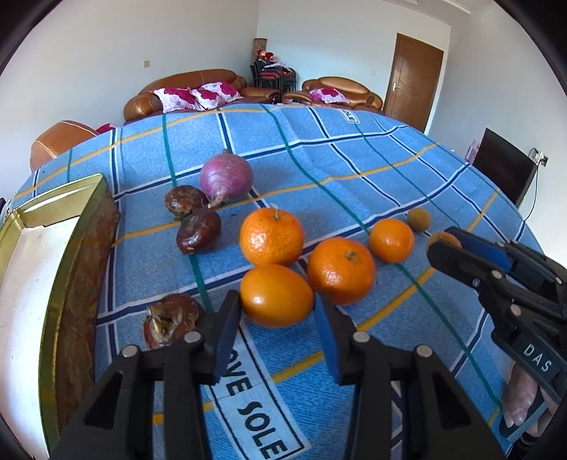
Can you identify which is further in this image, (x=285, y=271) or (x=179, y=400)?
(x=285, y=271)

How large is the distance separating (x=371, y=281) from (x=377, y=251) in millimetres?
47

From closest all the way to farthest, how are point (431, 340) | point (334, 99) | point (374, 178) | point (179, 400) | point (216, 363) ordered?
point (179, 400) → point (216, 363) → point (431, 340) → point (374, 178) → point (334, 99)

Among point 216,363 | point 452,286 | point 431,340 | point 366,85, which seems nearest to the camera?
point 216,363

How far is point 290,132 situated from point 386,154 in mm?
169

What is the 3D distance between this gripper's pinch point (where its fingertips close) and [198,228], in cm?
7.3

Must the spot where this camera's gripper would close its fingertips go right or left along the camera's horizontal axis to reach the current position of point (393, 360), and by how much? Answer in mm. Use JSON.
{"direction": "right", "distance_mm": 44}

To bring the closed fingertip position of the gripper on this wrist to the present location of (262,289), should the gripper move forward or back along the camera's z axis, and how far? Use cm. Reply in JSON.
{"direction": "back", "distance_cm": 2.5}

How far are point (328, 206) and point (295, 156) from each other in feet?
0.334

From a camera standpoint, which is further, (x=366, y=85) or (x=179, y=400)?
(x=366, y=85)

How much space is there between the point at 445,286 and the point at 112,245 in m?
0.317

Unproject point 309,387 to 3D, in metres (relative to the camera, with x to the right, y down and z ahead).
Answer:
(0.018, 0.083, 0.102)

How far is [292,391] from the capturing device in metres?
0.100

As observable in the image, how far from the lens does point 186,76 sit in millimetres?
1965

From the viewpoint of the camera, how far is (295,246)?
14.6cm

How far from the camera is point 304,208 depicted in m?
0.211

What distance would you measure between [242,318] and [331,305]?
0.061m

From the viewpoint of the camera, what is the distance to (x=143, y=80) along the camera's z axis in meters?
1.631

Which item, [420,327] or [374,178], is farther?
[374,178]

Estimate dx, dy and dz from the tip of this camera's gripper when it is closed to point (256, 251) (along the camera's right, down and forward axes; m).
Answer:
(-0.014, -0.029, 0.011)

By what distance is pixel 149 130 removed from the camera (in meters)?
0.224

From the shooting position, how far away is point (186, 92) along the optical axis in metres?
1.762

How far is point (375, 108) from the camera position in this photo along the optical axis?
2.697 m

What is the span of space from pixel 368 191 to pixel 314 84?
3692mm

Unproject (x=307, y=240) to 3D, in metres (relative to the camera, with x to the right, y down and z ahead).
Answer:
(0.025, -0.002, 0.184)

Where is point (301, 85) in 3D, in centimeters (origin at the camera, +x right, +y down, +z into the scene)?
(44.0, -290.3, 322.3)

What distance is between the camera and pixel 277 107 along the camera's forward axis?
29.2 centimetres
